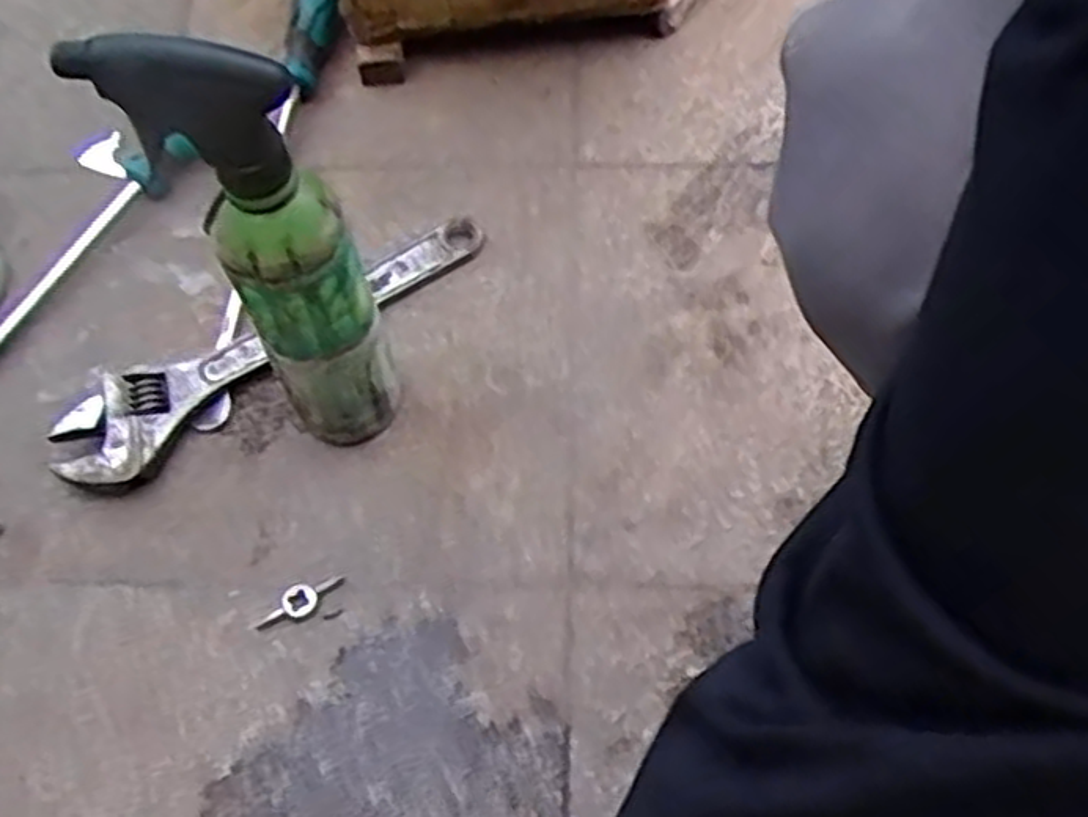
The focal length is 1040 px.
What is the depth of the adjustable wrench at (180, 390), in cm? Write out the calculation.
Opposite edges: (67, 482), (460, 218)
Physical size parallel to the image plane: about 28.7 cm
Size in the image = sqrt((460 - 67)^2 + (482 - 218)^2) = 473 px
Distance from the camera = focal length * physical size / size in the image = 1040 * 28.7 / 473 = 63.1 cm
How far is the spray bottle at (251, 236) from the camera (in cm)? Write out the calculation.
Opposite edges: (113, 32), (390, 425)
Physical size parallel to the image plane: about 23.4 cm
Size in the image = sqrt((390 - 113)^2 + (425 - 32)^2) = 481 px
Distance from the camera = focal length * physical size / size in the image = 1040 * 23.4 / 481 = 50.6 cm
